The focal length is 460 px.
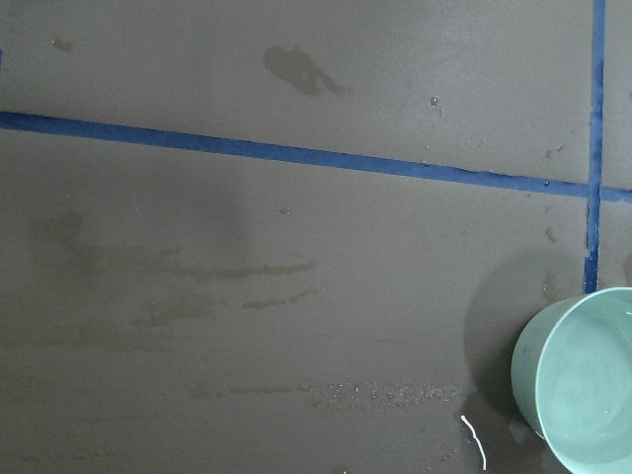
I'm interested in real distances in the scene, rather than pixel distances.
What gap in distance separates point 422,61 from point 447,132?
0.05m

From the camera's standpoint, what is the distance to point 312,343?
11.29 inches

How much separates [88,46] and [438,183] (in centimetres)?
23.2

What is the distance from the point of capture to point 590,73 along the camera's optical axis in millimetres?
328

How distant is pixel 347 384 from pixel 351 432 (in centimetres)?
3.0

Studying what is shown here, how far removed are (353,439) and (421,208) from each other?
15.4 centimetres

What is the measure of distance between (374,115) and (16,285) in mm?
237

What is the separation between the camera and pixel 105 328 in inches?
10.48

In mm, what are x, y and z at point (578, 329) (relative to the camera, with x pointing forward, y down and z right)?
(307, 60, 175)

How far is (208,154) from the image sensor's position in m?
0.28

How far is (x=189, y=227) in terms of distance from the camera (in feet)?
0.91

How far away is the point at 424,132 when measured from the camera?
0.30 metres

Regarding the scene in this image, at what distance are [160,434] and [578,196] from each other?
1.037ft

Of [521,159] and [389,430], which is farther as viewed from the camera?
[521,159]

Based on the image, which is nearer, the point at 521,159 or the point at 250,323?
the point at 250,323

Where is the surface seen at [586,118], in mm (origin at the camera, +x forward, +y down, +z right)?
(326, -87, 192)

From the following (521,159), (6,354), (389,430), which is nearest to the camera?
(6,354)

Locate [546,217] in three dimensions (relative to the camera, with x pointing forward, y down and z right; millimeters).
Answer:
(318, -15, 159)

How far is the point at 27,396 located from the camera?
0.26 m

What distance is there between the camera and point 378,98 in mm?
301

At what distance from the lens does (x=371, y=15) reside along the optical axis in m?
0.30

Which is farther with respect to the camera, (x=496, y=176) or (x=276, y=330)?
(x=496, y=176)

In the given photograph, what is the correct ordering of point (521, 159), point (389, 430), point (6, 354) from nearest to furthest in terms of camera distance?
point (6, 354) < point (389, 430) < point (521, 159)
